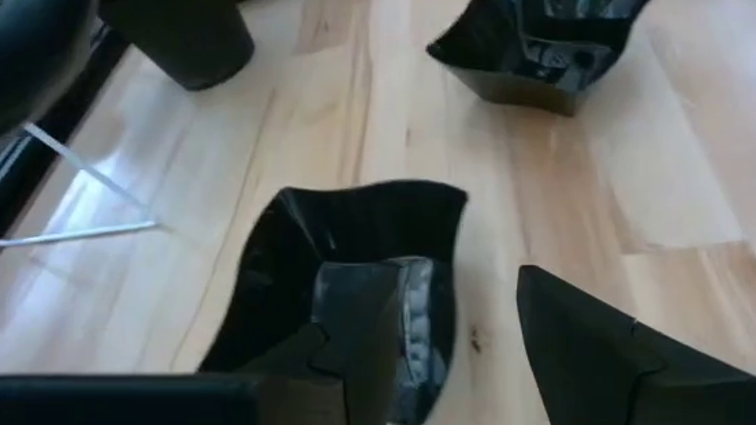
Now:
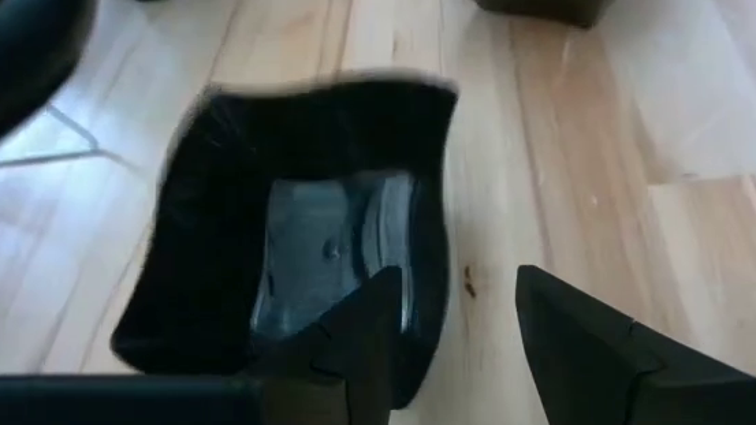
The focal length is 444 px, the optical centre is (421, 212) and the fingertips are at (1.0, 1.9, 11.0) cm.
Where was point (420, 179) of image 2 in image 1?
[437, 263]
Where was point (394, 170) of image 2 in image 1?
[417, 255]
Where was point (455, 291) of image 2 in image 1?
[462, 345]
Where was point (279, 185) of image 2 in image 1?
[325, 266]
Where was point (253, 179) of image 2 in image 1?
[307, 260]
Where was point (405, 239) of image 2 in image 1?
[425, 314]
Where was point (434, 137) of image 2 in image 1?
[448, 228]
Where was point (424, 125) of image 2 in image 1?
[441, 217]
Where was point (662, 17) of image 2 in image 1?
[633, 105]
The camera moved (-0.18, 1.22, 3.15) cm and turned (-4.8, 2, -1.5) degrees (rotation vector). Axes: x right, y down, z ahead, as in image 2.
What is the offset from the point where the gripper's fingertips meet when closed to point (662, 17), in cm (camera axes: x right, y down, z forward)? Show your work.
In image 1: (633, 105)
Lens distortion: small
Without the rotation = (633, 105) rotated by (4.8, -2, 1.5) degrees = (622, 72)
Shift in y = 72 − 17 = 55 px
Pixels from centre = 72 − 212 = -140 px
Depth = (focal length × move down − pixels from centre × move ahead) ÷ shift = (444 × 1.22 − (-140) × 3.15) ÷ 55 = (541.68 − (-441)) ÷ 55 = 982.68 ÷ 55 = 17.9 cm
Right of the camera ≈ 9.8 cm
Down from the camera ≈ -8.0 cm
Offset = (right, down, depth) − fingertips = (9.8, -8.0, 17.9) − (1.0, 1.9, 11.0) = (8.8, -9.9, 6.9) cm
Would the fingertips close on that exact spot? no
